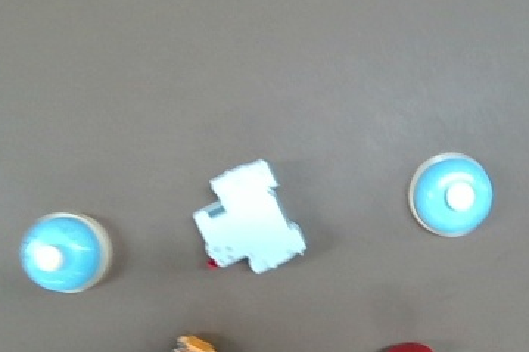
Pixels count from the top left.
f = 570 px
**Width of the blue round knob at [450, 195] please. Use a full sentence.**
The span of the blue round knob at [450, 195] from edge to edge is 6.1 centimetres.

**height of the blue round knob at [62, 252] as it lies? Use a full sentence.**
As it sits, the blue round knob at [62, 252] is 4.1 centimetres tall.

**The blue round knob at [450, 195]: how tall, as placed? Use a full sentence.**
The blue round knob at [450, 195] stands 3.6 centimetres high.

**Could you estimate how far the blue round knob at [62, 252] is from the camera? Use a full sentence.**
The picture puts the blue round knob at [62, 252] at a depth of 42.5 centimetres.

